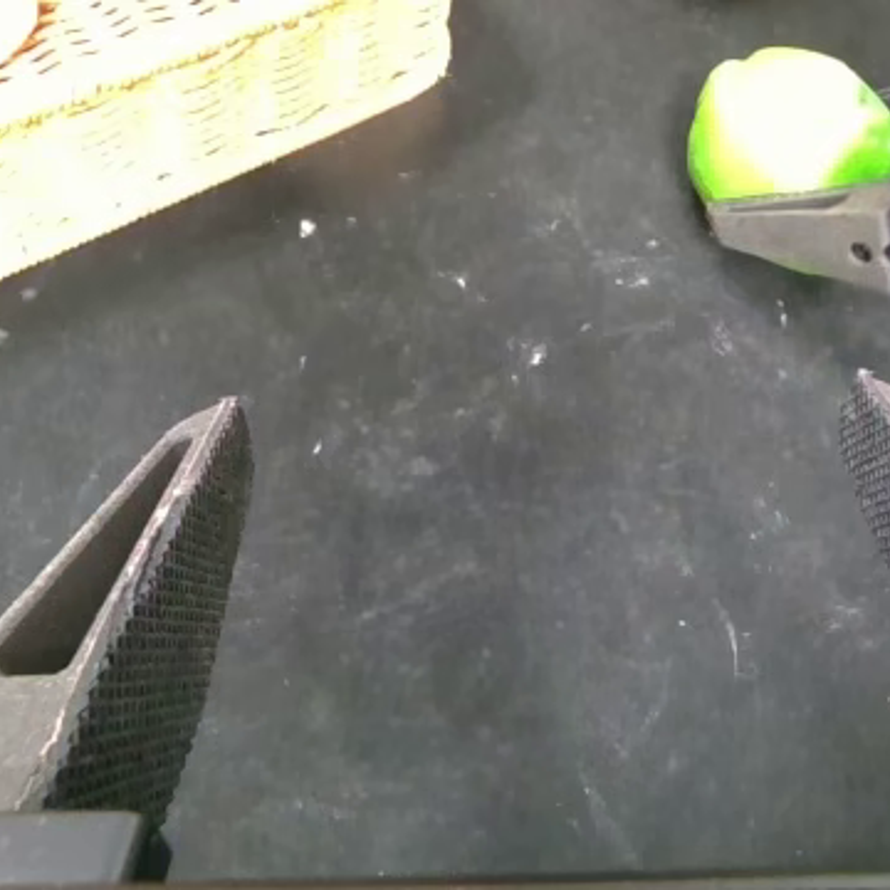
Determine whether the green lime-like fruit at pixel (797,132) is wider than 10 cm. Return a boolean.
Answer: false
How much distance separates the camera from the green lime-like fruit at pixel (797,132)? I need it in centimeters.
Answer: 26 cm
